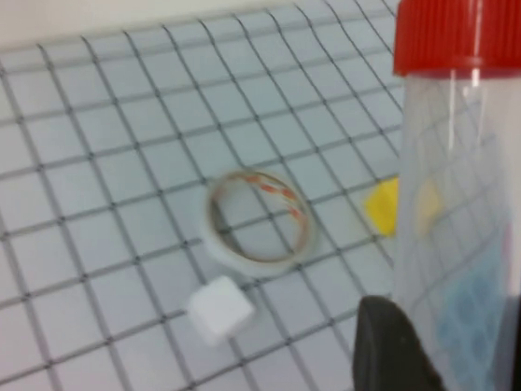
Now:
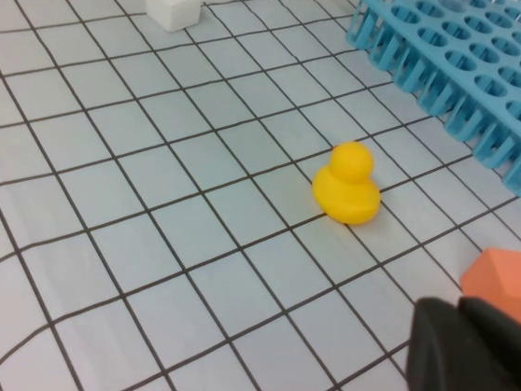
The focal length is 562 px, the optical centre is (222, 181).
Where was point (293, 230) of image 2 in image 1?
out of view
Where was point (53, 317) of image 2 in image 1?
out of view
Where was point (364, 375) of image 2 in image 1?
out of view
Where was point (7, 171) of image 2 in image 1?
out of view
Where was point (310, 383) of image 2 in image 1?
out of view
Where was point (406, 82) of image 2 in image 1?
out of view
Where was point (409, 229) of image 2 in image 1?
out of view
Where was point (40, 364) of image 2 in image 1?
out of view
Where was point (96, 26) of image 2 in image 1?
[124, 348]
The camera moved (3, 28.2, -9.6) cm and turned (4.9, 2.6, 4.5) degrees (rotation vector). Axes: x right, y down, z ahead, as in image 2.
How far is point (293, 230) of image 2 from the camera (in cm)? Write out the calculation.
Same point in image 1: out of view, so can't triangulate
Depth by eye ≈ 37.7 cm
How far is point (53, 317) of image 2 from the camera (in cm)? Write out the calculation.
Same point in image 1: out of view, so can't triangulate
Depth by eye ≈ 30.0 cm
